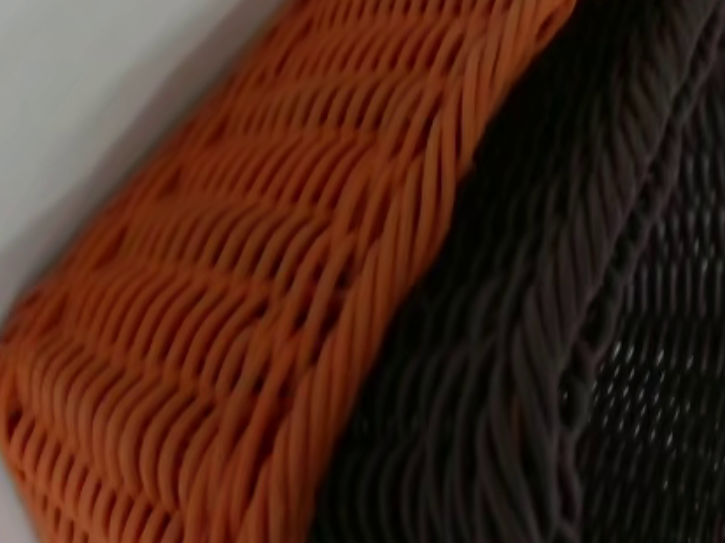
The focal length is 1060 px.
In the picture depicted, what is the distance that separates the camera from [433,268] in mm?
219

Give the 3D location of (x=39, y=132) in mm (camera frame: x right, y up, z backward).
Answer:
(-75, 32, -245)

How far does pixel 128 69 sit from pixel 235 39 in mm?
50

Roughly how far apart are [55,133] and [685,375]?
29.7cm

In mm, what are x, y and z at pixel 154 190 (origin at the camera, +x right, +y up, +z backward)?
(-53, 21, -271)

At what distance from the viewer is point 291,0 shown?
317mm

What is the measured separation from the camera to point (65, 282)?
259 mm

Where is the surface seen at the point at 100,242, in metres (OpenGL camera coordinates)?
(-0.065, 0.007, -0.263)

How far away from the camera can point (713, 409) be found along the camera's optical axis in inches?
17.58

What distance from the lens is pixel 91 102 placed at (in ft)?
0.846

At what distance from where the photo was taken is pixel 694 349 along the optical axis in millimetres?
447

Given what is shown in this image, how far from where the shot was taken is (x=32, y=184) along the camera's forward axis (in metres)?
0.249

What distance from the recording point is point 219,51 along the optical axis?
11.93 inches

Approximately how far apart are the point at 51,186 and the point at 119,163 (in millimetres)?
26

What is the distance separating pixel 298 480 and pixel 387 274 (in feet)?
0.146

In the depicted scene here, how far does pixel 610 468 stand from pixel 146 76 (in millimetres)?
263

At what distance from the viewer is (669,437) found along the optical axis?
44.5cm

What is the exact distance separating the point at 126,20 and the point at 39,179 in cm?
4.4
